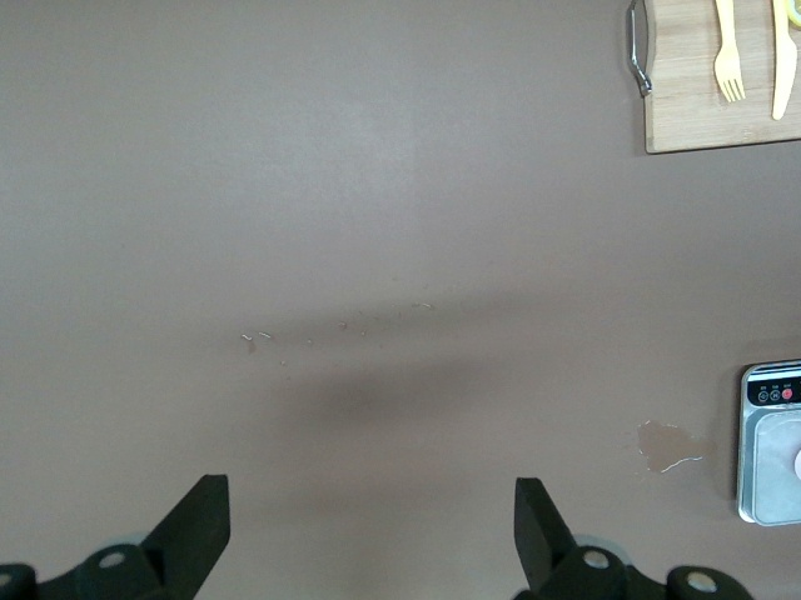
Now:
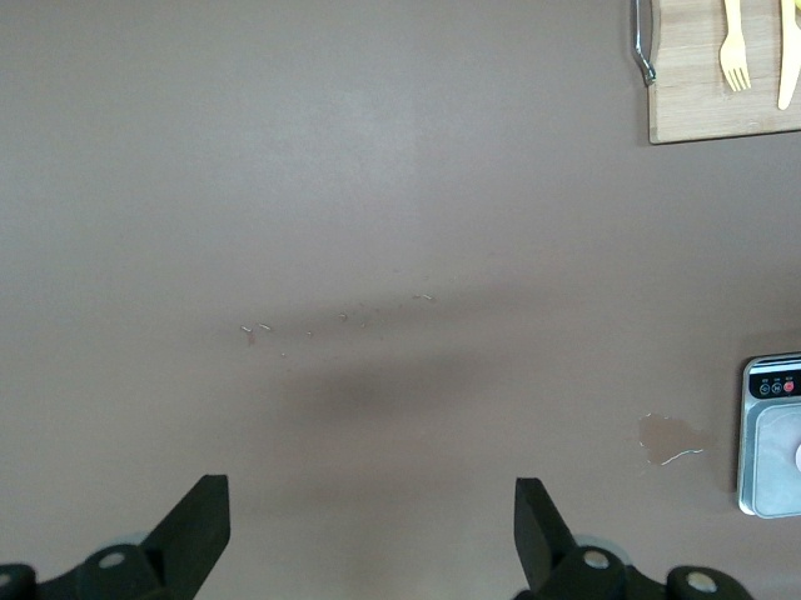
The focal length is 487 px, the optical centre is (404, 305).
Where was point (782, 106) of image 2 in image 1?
[777, 116]
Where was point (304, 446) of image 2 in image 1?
[304, 454]
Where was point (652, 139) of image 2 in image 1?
[649, 149]
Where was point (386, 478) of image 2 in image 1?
[385, 485]
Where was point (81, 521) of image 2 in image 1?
[81, 530]
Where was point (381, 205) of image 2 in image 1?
[380, 214]
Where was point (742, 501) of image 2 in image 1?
[742, 509]
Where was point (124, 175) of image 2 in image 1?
[126, 185]
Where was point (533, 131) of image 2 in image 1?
[531, 141]
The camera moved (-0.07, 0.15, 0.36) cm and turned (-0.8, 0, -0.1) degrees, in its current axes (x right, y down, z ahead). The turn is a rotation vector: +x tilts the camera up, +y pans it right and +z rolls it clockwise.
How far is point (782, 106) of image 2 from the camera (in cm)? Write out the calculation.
Match in image 1: (777, 116)
Lens distortion: small
With the camera's turn undone = (777, 116) rotated by (0.8, 0, 0.1) degrees = (779, 109)
Parallax in x = 779 - 782 = -3 px, too small to triangulate
Depth ~ 52.1 cm
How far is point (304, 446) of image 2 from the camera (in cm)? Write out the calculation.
Match in image 1: (304, 454)
Lens distortion: small
With the camera's turn undone = (304, 454) rotated by (0.8, 0, 0.1) degrees = (304, 446)
Parallax in x = 304 - 304 = 0 px, too small to triangulate
Depth ~ 56.8 cm
